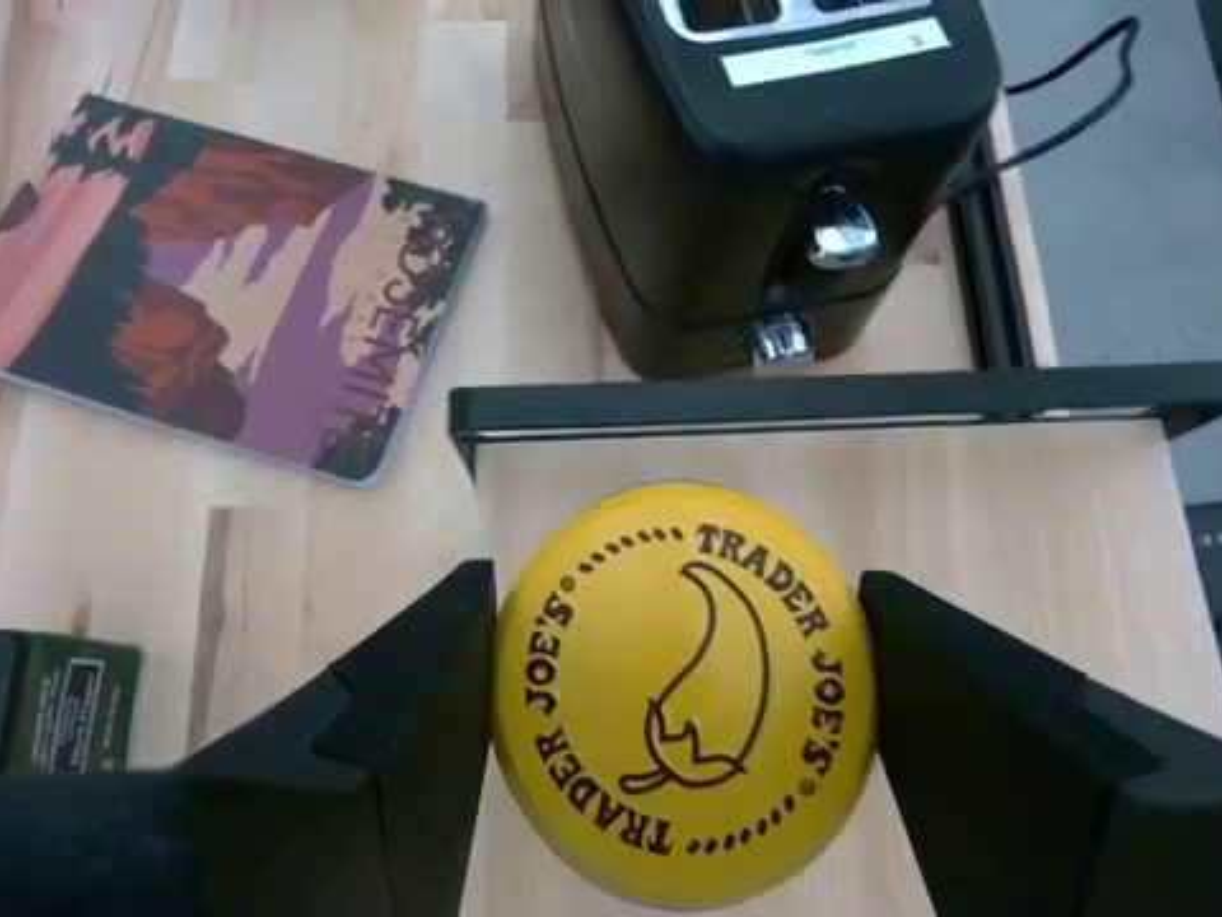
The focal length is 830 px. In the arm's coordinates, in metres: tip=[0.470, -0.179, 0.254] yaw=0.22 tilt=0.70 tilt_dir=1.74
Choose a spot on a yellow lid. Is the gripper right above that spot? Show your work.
Yellow lid: at (683, 694)
Going straight down, the gripper lands at: (685, 604)
Gap right in the picture: about -0.002 m
Gap up in the picture: about -0.013 m
Picture right, in the arm's axes = (cos(yaw), sin(yaw)) = (cos(0.22), sin(0.22)) = (0.976, 0.218)
Picture up, in the arm's axes = (-sin(yaw), cos(yaw)) = (-0.218, 0.976)
Move = gap right * picture right + gap up * picture up = -0.002 * (0.976, 0.218) + (-0.013) * (-0.218, 0.976) = (0.001, -0.013) m
New position = tip + move = (0.470, -0.179) + (0.001, -0.013) = (0.471, -0.192) m
Length of the move = sqrt(0.001^2 + (-0.013)^2) = 0.013 m
Lined up (within 0.02 m)? 0.013 < 0.02, so yes
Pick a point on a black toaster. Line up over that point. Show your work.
Black toaster: at (767, 154)
Going straight down, the gripper lands at: (685, 604)
Gap right in the picture: about 0.041 m
Gap up in the picture: about 0.153 m
Picture right, in the arm's axes = (cos(yaw), sin(yaw)) = (cos(0.22), sin(0.22)) = (0.976, 0.218)
Picture up, in the arm's axes = (-sin(yaw), cos(yaw)) = (-0.218, 0.976)
Move = gap right * picture right + gap up * picture up = 0.041 * (0.976, 0.218) + 0.153 * (-0.218, 0.976) = (0.007, 0.158) m
New position = tip + move = (0.470, -0.179) + (0.007, 0.158) = (0.477, -0.021) m
Length of the move = sqrt(0.007^2 + 0.158^2) = 0.158 m
Lined up before the move (within 0.02 m)? 0.158 >= 0.02, so no
